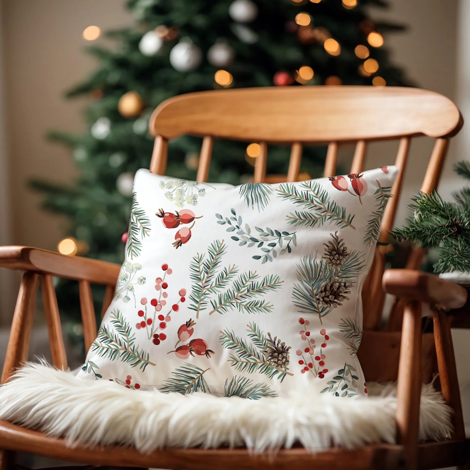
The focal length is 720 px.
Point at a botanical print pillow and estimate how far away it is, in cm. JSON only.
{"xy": [243, 287], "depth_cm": 113.0}
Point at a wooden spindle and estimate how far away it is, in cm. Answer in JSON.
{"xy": [448, 371], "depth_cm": 112.2}
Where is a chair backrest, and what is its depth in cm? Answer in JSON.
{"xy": [316, 128], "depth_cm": 146.5}
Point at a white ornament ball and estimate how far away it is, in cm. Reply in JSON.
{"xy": [185, 56], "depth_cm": 185.7}
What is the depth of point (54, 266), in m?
1.202
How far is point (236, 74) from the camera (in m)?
1.970
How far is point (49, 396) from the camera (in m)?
1.009
